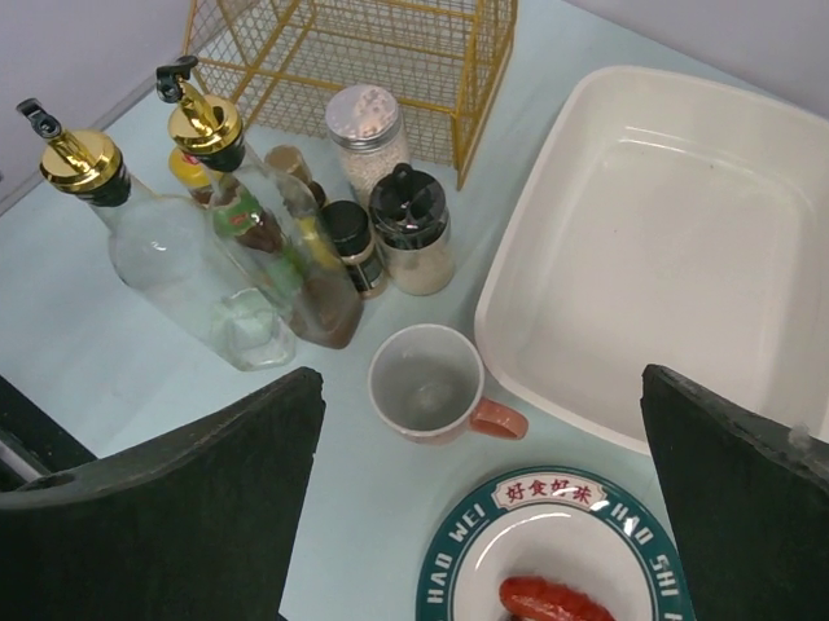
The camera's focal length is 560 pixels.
Query: Which of the gripper's sides, right or left, faces the bottle seen at [170, 264] from the wrist camera's view?
Result: left
Query: Which way does the bottle seen at [170, 264] slide in the picture if it's pulled away from the black-lidded jar seen at [346, 220], right or left?
Result: left
Query: If the gold pourer seen at [83, 158] were put where the black-lidded jar seen at [346, 220] is and the black-lidded jar seen at [346, 220] where the gold pourer seen at [83, 158] is, would the black-lidded jar seen at [346, 220] be moving away from the camera?
Result: no
Query: If this picture were rotated 90 degrees clockwise, which of the gold pourer seen at [83, 158] or the bottle seen at [170, 264] would be further left?
Result: the bottle
Query: Suppose the gold pourer seen at [83, 158] were placed in the black-lidded jar seen at [346, 220]'s spot. Would it appear larger in the camera image than it does now?
Result: no
Query: Treating the picture as a map oriented with north at the top, which is further south: the bottle seen at [170, 264] or the gold pourer seen at [83, 158]?
Result: the bottle
